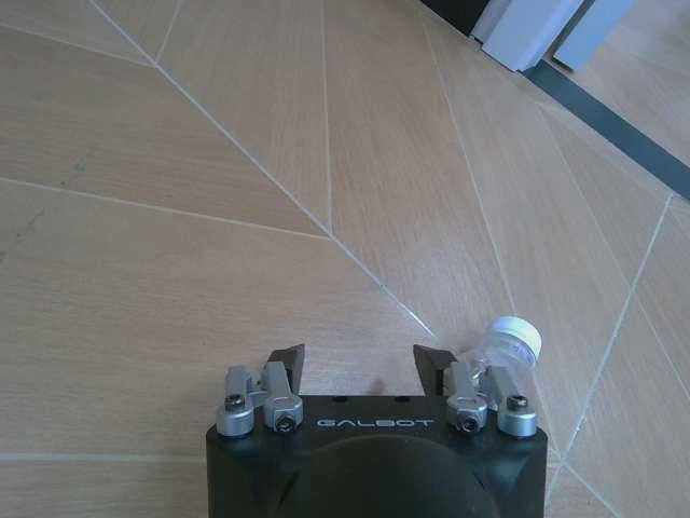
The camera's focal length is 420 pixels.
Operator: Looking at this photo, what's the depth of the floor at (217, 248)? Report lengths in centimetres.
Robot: 26.2
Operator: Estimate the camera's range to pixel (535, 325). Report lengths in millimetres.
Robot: 320
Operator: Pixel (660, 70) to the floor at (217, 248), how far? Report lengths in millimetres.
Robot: 1039
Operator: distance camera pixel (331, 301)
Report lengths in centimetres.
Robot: 27.0
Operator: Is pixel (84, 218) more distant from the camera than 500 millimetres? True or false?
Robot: False
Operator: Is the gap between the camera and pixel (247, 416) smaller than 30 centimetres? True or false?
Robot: True
